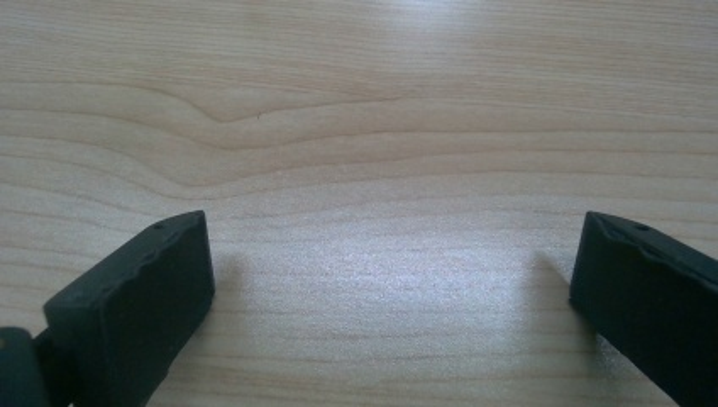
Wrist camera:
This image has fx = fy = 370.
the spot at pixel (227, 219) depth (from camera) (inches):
4
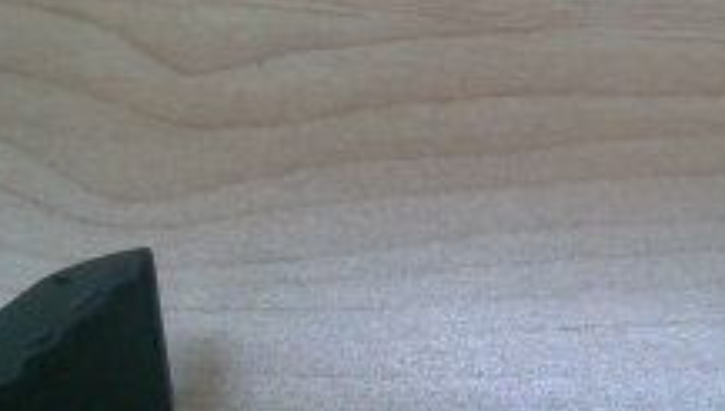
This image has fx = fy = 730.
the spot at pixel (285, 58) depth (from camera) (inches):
5
